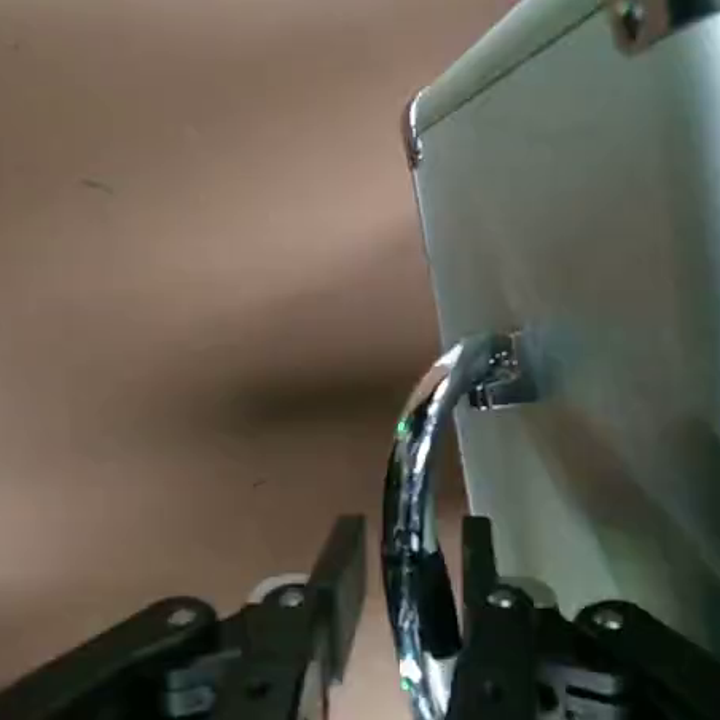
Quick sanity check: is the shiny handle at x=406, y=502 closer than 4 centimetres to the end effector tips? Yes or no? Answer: Yes.
